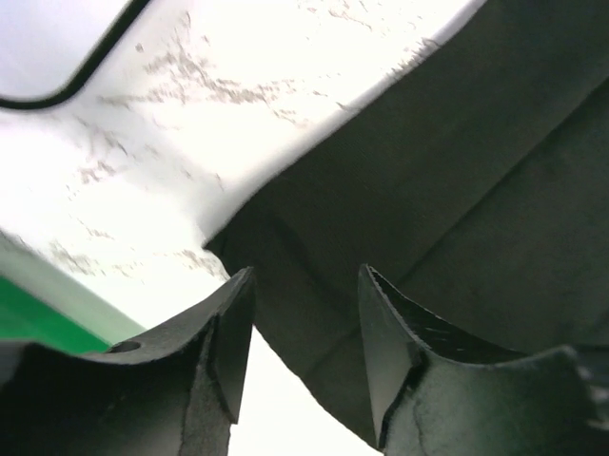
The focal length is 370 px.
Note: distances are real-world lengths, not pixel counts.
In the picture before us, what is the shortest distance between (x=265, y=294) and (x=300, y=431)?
115 mm

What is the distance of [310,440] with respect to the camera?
26.3 cm

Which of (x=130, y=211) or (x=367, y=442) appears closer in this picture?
(x=130, y=211)

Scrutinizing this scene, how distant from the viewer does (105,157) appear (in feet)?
0.613

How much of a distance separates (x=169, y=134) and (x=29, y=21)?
0.067m

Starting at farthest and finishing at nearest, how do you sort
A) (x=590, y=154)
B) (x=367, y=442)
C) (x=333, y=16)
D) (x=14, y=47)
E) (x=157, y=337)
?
1. (x=367, y=442)
2. (x=590, y=154)
3. (x=333, y=16)
4. (x=14, y=47)
5. (x=157, y=337)

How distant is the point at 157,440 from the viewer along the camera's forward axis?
62 millimetres

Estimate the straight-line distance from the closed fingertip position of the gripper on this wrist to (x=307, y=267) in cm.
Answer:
6.3

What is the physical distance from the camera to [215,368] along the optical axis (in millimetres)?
86

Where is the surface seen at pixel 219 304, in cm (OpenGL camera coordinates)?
(-2.5, -2.1, -10.3)

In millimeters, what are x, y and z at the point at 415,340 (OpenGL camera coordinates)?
(22, -24, -79)

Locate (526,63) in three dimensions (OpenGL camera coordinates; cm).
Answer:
(10.8, 8.3, -18.4)

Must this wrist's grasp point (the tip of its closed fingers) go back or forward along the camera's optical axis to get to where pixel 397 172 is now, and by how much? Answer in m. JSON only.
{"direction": "forward", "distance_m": 0.050}

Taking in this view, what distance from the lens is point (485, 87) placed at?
0.187 m

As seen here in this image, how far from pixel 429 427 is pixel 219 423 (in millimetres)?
52

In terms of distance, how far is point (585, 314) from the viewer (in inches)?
9.50

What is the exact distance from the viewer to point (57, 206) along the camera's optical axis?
193mm

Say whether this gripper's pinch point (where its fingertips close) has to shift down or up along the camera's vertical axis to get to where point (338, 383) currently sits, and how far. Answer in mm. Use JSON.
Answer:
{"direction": "down", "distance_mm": 81}

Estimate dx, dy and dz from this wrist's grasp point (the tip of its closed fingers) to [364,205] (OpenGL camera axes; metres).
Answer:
(0.032, 0.032, -0.055)

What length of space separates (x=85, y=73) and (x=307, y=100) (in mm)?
98

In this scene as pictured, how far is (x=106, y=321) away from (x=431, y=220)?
198mm

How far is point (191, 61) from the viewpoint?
17.6 centimetres

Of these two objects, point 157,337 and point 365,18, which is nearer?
point 157,337

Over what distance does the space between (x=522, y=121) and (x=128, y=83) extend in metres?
0.200

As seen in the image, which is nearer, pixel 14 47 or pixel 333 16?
pixel 14 47

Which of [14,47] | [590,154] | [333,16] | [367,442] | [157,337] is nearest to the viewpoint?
[157,337]

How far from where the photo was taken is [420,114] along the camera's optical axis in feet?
0.624
